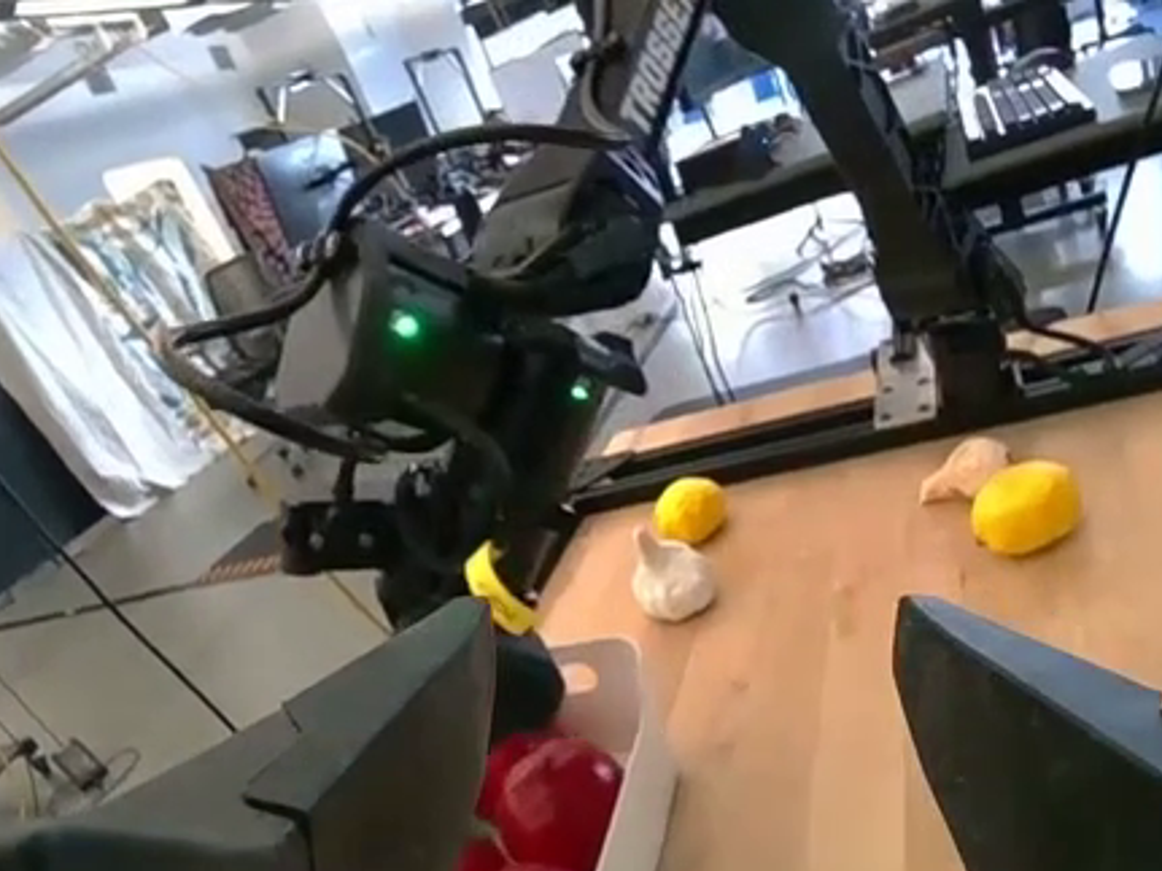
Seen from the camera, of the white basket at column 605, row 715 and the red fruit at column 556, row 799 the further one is the white basket.
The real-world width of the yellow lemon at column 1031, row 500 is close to 63 mm.
